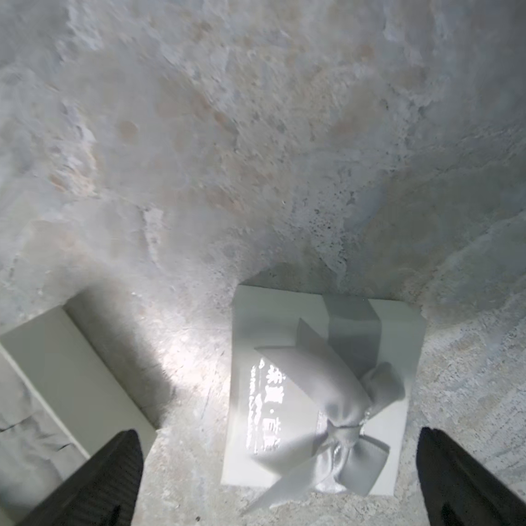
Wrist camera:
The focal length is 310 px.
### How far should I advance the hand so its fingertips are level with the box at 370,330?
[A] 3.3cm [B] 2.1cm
A

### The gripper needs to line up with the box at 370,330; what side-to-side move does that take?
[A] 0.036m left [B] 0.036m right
B

